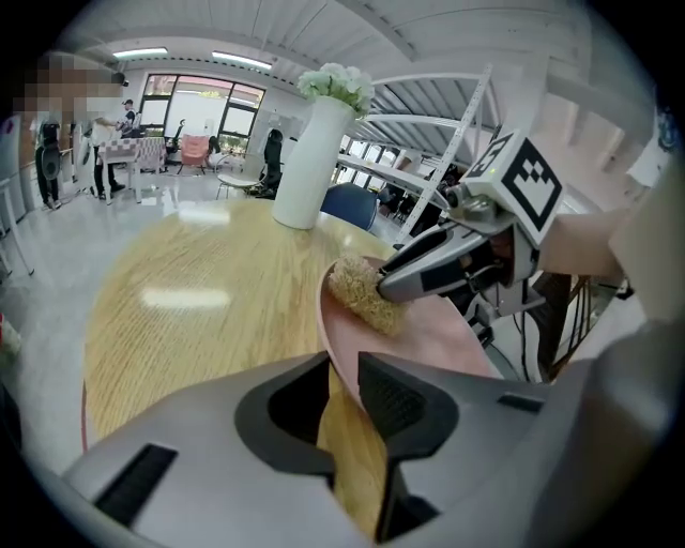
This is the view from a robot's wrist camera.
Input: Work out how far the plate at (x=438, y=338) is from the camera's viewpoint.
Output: 19.8 cm
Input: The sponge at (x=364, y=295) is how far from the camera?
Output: 15.6 cm
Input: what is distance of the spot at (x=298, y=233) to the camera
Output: 29.1 cm
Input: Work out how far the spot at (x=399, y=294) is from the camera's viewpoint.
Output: 14.3 cm
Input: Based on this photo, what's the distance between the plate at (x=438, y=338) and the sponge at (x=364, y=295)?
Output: 13.9 cm
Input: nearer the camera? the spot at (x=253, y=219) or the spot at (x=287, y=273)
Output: the spot at (x=287, y=273)
